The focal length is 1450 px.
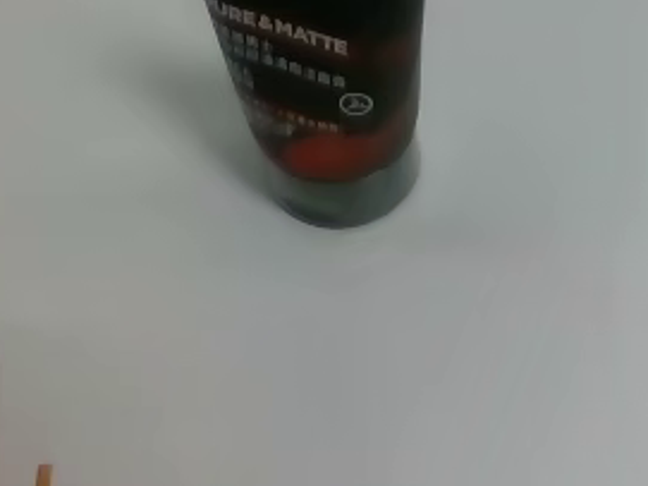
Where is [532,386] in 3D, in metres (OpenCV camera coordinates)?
(0.061, 0.042, 0.425)

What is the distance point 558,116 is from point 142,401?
0.165 meters

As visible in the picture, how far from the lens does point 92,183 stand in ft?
1.561

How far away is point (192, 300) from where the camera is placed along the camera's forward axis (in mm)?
449

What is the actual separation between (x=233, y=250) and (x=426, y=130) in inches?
3.02

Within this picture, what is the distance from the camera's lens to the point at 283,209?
46.5 cm

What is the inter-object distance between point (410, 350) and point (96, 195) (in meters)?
0.116

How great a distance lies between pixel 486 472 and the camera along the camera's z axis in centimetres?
41.1

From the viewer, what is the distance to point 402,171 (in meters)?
0.451

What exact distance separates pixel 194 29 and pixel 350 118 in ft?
0.412

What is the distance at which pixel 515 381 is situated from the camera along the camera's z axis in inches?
16.77

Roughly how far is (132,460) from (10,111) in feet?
0.453

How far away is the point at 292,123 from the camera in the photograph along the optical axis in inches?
16.19

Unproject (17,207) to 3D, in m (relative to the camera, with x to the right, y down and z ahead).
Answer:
(-0.097, -0.012, 0.472)

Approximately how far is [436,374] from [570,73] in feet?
0.412

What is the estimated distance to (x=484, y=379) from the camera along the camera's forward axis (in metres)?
0.427

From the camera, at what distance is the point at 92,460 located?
42.1cm

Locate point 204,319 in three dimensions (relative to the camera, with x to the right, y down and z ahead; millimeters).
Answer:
(-36, 23, 445)
